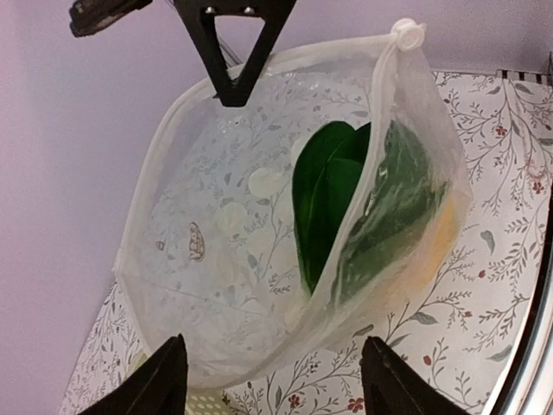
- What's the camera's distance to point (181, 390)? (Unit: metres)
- 0.084 m
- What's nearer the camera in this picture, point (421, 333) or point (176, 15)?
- point (421, 333)
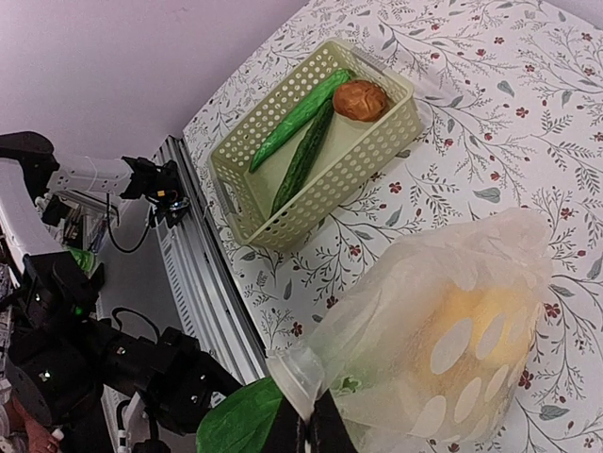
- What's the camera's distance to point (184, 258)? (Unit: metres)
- 0.605 m
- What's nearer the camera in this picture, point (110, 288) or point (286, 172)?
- point (286, 172)
